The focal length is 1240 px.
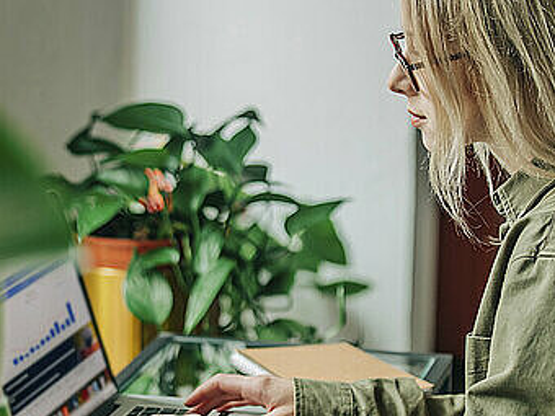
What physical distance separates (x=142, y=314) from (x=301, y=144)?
0.68 m

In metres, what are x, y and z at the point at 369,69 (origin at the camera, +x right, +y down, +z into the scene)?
(0.19, -0.29, 2.62)

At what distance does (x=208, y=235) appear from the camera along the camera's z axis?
2.24 m

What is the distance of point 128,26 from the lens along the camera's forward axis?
2.74m

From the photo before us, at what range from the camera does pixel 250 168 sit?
233cm

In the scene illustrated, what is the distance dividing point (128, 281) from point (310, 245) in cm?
41

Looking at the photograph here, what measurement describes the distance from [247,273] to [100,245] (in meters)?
0.28

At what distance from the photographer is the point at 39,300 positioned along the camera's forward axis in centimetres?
147

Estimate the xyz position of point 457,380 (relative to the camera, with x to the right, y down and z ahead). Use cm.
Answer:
(42, 40, 286)

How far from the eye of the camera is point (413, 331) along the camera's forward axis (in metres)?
2.73

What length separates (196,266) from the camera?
2.22 m

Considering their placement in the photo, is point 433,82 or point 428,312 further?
point 428,312

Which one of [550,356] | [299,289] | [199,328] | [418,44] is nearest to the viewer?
[550,356]

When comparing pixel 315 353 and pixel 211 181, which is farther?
pixel 211 181

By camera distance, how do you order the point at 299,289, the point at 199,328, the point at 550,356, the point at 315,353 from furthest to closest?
the point at 299,289
the point at 199,328
the point at 315,353
the point at 550,356

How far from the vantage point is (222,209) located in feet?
7.59

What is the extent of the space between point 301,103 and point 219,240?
532mm

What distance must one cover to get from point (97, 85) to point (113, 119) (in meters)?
0.41

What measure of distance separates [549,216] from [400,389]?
401mm

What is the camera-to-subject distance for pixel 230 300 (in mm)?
2323

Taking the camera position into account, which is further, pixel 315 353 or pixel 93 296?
pixel 93 296

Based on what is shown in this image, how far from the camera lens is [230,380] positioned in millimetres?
1521

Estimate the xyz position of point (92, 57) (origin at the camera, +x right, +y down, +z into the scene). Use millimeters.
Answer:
(-396, -321, 2641)
